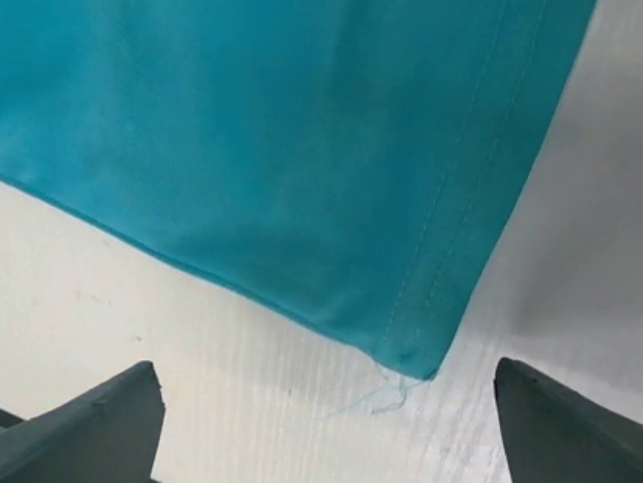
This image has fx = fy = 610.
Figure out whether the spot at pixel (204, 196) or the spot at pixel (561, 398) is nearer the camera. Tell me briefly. Closer: the spot at pixel (561, 398)
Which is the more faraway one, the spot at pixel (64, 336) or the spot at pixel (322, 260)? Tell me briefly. The spot at pixel (64, 336), I'd say.
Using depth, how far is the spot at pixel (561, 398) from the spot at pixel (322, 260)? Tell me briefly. I'd say 7.8 centimetres.
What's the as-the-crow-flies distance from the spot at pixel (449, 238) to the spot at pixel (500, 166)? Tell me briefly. Just about 2.2 centimetres.
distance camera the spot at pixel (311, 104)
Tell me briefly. Depth: 15.9 centimetres.
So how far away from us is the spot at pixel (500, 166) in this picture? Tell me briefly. The depth is 14.2 centimetres.
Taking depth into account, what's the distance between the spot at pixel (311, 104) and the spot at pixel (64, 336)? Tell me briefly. Best guess: 14.4 centimetres.
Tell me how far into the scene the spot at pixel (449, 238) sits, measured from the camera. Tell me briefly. 15.2 centimetres from the camera.
